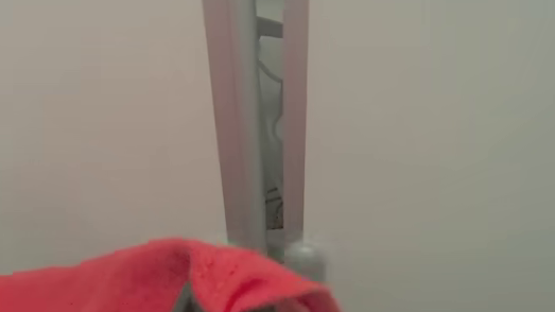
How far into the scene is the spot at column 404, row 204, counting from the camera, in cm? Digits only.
42.2
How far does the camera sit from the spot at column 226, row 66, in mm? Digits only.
398
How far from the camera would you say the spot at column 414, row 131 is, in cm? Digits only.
39.4
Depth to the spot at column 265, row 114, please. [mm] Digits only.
409
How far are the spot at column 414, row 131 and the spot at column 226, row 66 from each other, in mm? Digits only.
143
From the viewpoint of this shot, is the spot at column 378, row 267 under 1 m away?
Yep.
